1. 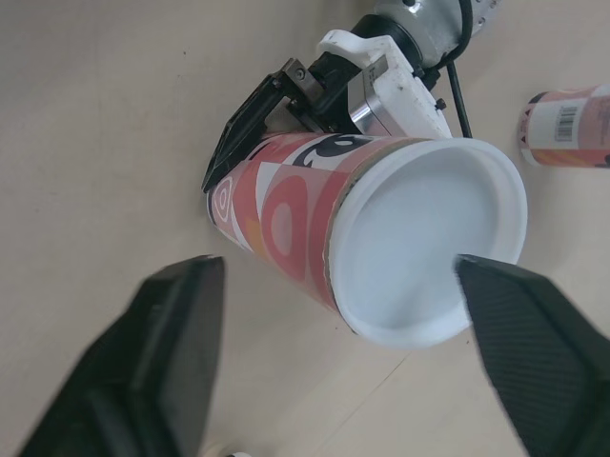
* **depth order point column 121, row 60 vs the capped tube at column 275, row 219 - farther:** point column 121, row 60
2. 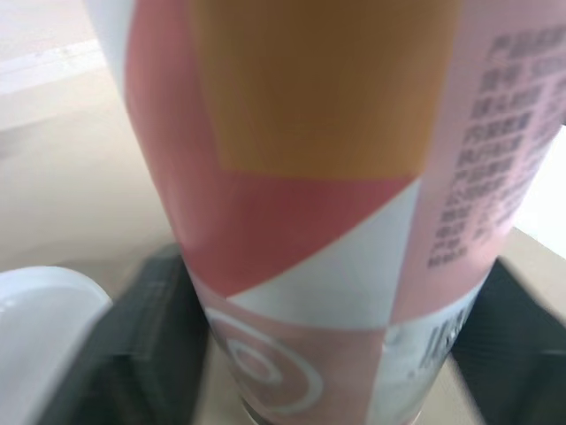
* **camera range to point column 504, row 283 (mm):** 64
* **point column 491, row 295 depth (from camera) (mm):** 63
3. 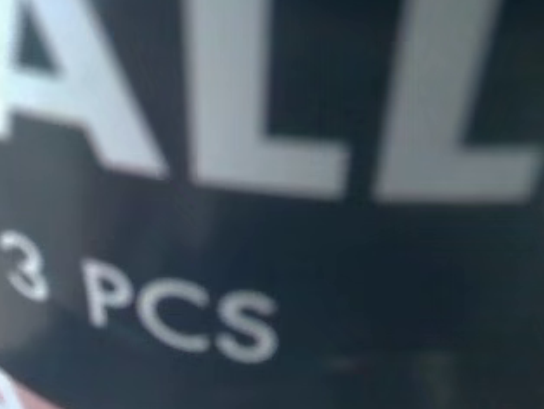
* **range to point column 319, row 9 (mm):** 50
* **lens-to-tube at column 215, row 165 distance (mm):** 56
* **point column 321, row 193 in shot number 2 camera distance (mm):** 42
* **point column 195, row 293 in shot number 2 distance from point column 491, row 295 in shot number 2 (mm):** 56
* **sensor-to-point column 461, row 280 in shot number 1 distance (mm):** 98
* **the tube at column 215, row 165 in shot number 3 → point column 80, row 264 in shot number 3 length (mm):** 18
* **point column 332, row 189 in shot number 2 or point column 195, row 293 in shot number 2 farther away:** point column 195, row 293 in shot number 2
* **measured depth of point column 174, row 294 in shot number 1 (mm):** 70
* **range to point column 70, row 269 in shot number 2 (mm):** 100
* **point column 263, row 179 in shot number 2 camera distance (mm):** 42
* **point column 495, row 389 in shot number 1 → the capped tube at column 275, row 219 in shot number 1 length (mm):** 81
